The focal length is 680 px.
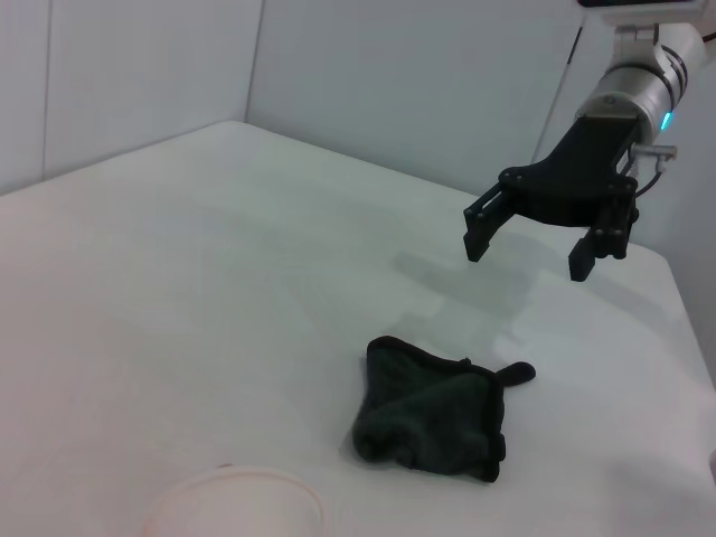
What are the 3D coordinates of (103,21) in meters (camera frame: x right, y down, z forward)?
(-0.219, -0.222, 0.609)

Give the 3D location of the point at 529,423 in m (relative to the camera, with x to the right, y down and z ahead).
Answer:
(0.118, 0.100, 0.453)

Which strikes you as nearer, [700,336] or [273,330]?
[273,330]

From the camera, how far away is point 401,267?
0.627 metres

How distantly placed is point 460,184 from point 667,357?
1.232 feet

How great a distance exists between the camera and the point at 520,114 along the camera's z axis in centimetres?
83.4

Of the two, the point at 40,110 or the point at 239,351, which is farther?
the point at 40,110

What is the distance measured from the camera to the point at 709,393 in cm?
54.9

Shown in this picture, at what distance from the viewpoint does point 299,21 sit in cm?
88.1

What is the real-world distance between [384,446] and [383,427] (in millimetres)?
10

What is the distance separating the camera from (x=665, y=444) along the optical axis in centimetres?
46.8

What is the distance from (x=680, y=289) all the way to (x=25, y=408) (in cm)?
76.1

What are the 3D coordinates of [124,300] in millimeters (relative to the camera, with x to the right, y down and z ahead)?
(-154, 19, 468)

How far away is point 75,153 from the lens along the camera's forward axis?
0.639 metres

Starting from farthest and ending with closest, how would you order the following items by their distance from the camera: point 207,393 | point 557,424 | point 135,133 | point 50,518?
1. point 135,133
2. point 557,424
3. point 207,393
4. point 50,518

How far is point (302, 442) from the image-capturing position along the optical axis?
0.381 m

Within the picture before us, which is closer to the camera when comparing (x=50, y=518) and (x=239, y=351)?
(x=50, y=518)

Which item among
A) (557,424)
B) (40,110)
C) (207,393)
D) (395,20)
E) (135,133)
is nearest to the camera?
(207,393)

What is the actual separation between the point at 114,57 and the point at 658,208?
2.064ft

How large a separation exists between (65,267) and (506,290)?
37.8 cm

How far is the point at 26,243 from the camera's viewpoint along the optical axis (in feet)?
1.655

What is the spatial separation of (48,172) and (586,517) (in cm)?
51.5

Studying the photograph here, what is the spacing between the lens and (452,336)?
0.534 meters
